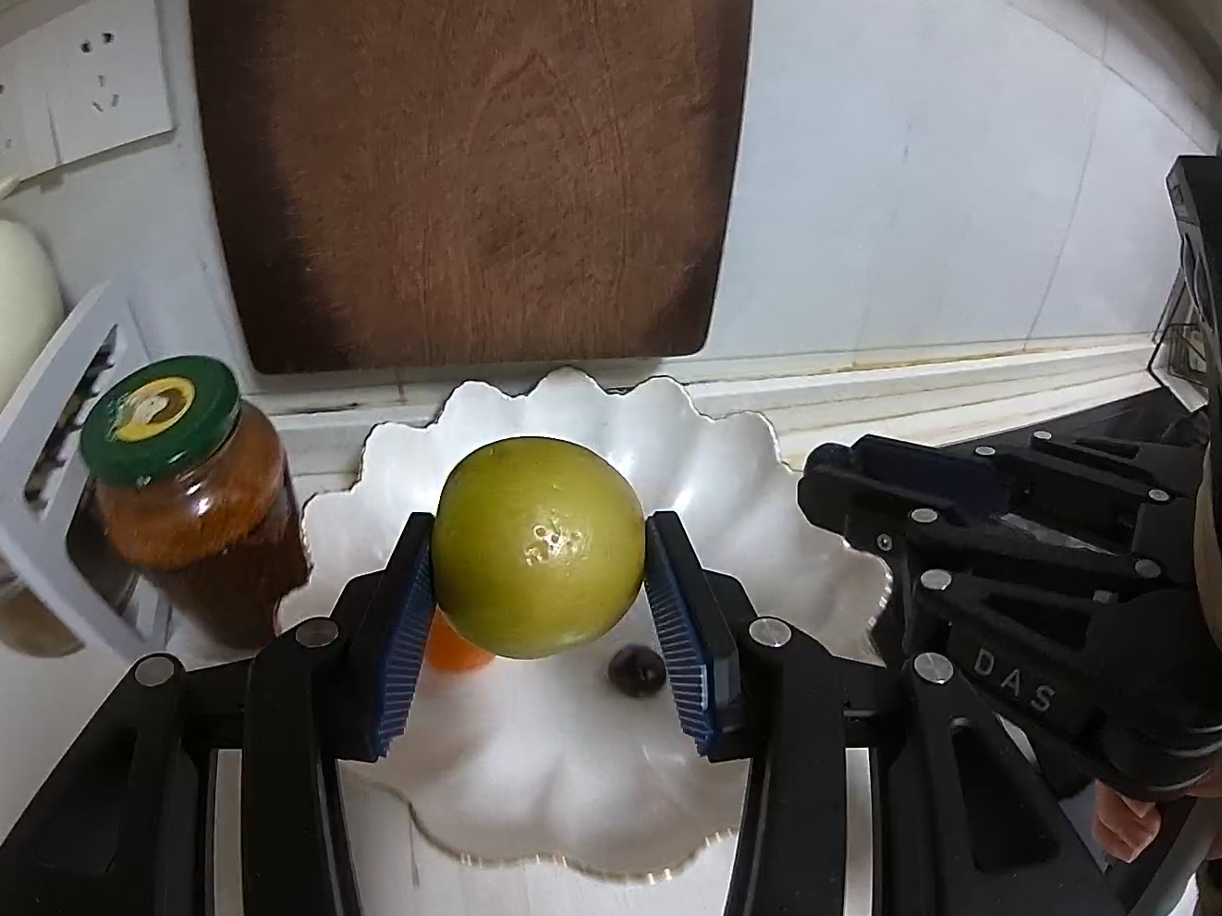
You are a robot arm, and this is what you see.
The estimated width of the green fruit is 42 mm.
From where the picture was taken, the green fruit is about 103 mm away.
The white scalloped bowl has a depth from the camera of 217 mm.
